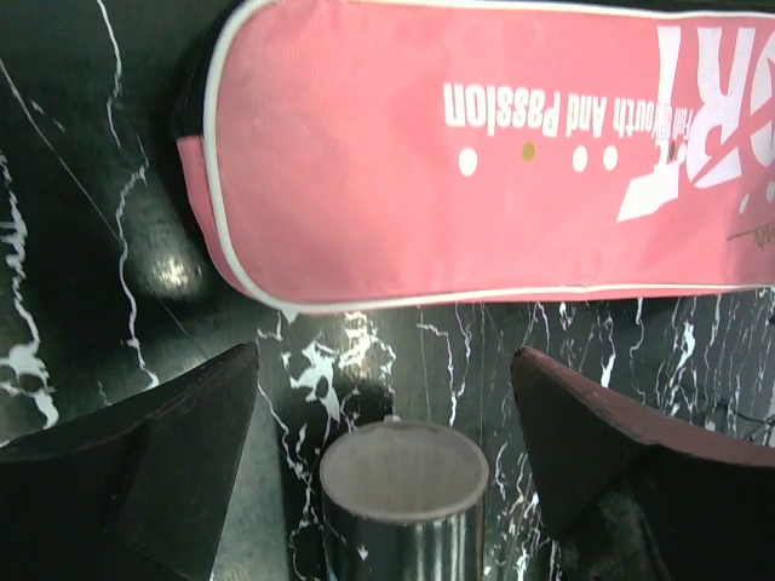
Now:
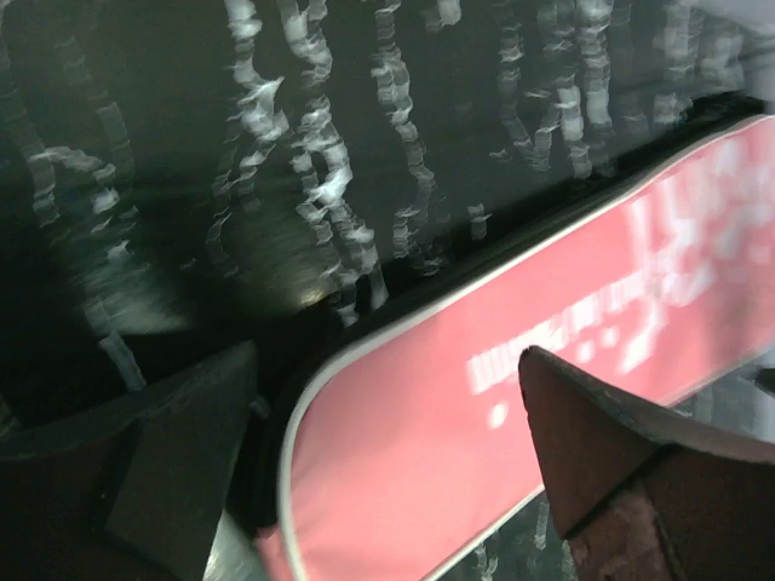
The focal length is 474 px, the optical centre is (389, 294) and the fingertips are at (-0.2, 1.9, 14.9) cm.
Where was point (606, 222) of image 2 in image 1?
[628, 28]
